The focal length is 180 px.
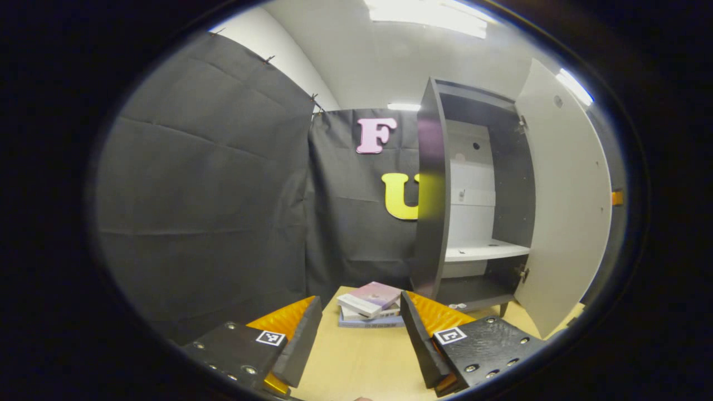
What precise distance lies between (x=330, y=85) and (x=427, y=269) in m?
3.22

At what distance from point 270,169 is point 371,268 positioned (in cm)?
88.8

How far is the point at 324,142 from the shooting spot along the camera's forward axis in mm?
1250

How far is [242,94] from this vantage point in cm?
58.0

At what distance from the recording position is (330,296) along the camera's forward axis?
1.05 m

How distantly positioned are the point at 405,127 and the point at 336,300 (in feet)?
4.52

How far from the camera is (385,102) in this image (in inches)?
114.56

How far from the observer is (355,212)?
1.12 meters

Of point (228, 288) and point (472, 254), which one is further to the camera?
point (228, 288)

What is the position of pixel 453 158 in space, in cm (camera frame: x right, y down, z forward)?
(45.6, -23.5, 71.9)

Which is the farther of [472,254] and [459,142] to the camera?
[459,142]

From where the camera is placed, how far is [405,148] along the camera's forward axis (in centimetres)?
120.6

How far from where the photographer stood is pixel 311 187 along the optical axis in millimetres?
1173

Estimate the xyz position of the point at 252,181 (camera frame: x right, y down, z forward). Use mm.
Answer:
(-495, -114, 747)

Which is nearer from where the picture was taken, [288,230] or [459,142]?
[459,142]

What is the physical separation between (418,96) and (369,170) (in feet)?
8.49

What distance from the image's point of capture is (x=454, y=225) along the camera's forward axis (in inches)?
27.37
